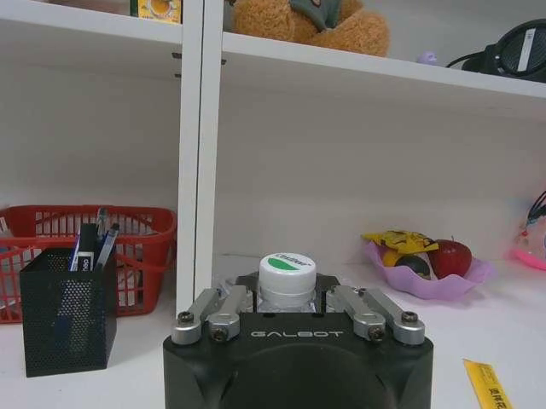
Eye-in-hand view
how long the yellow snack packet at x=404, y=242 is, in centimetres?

Roughly 11.9 centimetres.

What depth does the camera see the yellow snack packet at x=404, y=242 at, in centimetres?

Roughly 61.1 centimetres.

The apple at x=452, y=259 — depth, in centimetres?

Roughly 59.5 centimetres.

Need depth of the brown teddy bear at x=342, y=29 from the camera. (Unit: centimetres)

Roughly 41.0 centimetres.

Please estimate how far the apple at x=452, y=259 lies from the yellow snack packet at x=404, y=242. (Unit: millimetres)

Roughly 87 millimetres.

